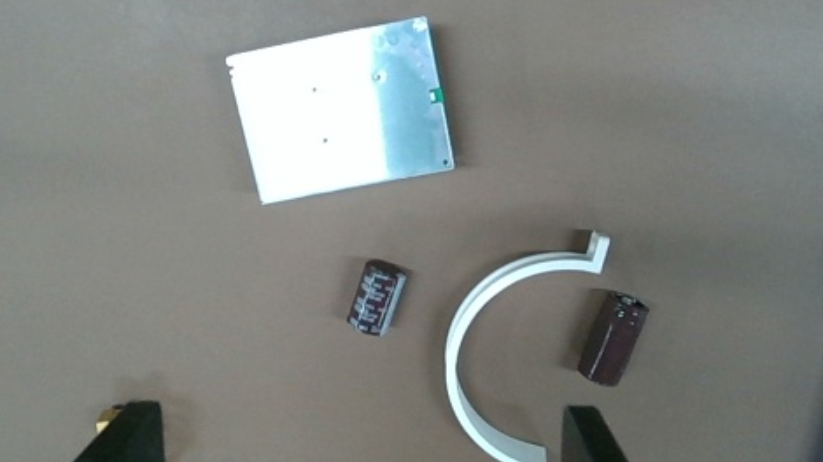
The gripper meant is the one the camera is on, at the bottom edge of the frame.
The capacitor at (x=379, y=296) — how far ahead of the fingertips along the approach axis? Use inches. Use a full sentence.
Along the tool axis, the capacitor at (x=379, y=296) sits beyond the tool tip by 11.8 inches.
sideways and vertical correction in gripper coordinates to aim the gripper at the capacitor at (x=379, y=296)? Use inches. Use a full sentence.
It's 0.3 inches to the left and 1.6 inches down in the gripper's frame.
